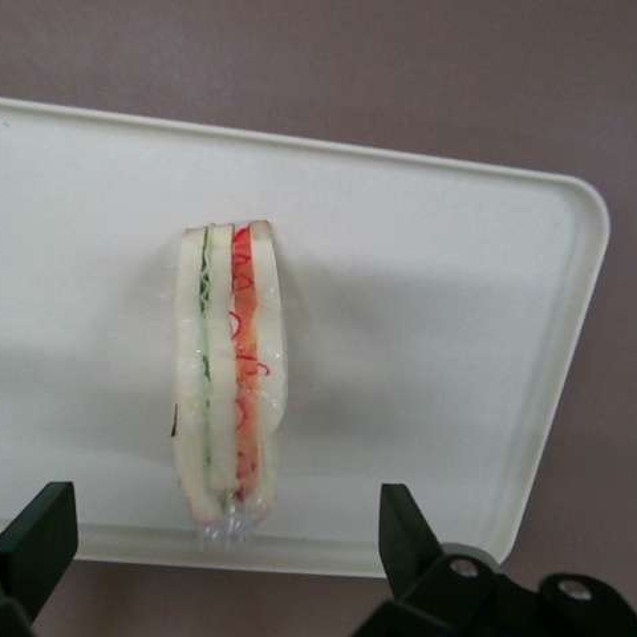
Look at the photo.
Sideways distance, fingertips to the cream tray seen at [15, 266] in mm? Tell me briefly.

Approximately 126 mm to the left.

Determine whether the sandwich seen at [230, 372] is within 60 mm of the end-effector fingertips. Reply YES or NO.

NO.

